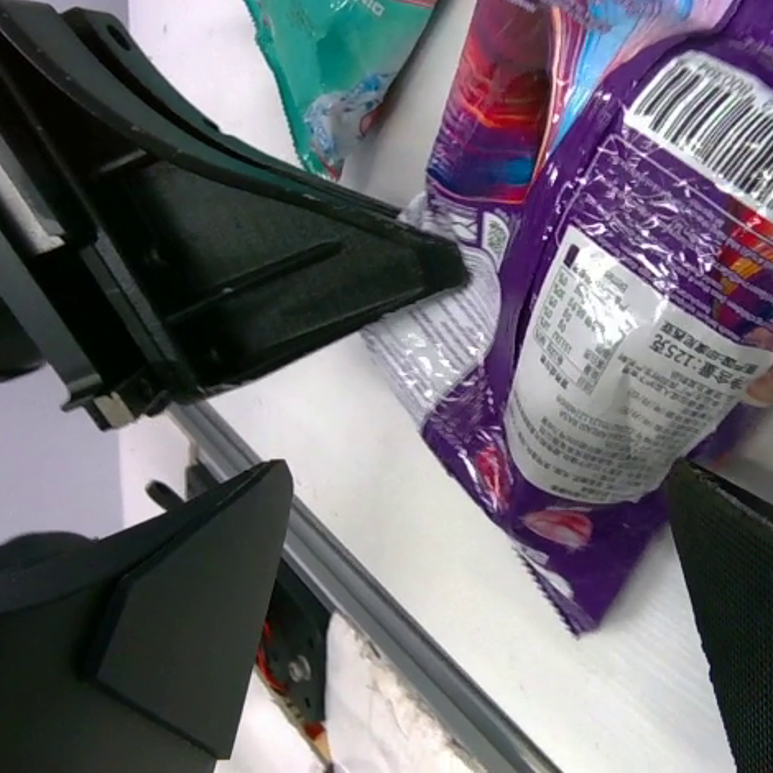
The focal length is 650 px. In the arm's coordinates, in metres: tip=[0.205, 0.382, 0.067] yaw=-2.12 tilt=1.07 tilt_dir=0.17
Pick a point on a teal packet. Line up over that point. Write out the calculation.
Teal packet: pixel (337, 41)
Going straight down, the gripper lands at: (511, 457)
Error right in the picture ≈ -0.098 m
Error up in the picture ≈ 0.123 m
Picture right, in the arm's axes = (cos(yaw), sin(yaw)) = (cos(-2.12), sin(-2.12)) = (-0.522, -0.853)
Picture up, in the arm's axes = (-sin(yaw), cos(yaw)) = (0.853, -0.522)
Move = error right × picture right + error up × picture up = -0.098 × (-0.522, -0.853) + 0.123 × (0.853, -0.522) = (0.156, 0.019) m
Target = tip + move = (0.205, 0.382) + (0.156, 0.019) = (0.361, 0.401) m
Length of the move = √(0.156² + 0.019²) = 0.157 m
Lined up to begin with (within 0.02 m)? 0.157 ≥ 0.02, so no
